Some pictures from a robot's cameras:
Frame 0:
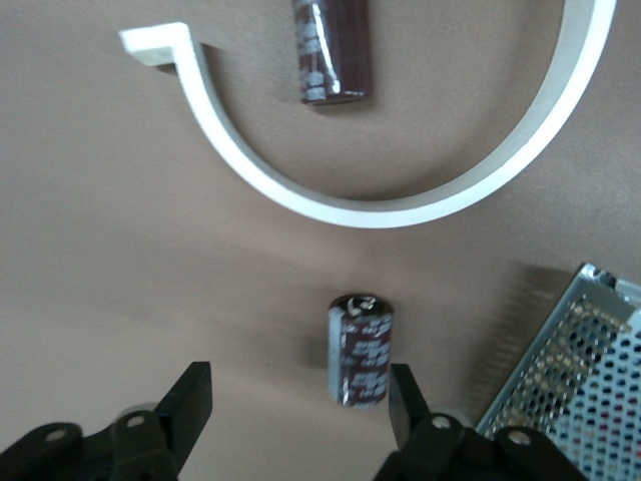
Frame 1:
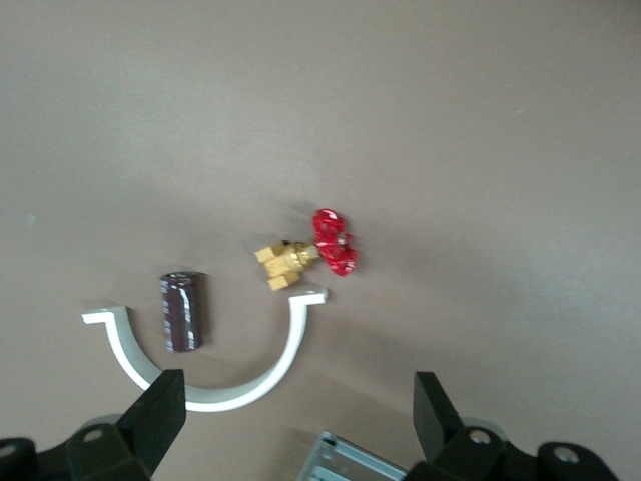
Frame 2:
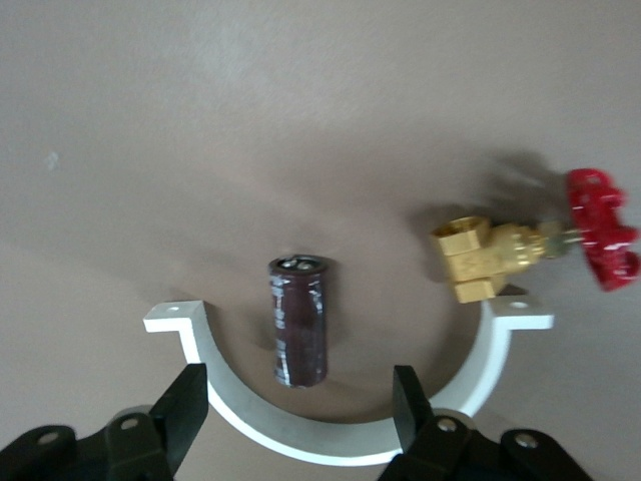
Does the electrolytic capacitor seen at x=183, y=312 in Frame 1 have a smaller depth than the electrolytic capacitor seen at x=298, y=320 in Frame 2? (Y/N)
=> N.
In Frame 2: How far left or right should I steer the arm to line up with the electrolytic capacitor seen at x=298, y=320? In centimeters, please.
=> 0.2 centimetres left.
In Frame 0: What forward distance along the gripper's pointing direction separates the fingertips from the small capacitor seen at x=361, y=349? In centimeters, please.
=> Approx. 1.2 centimetres.
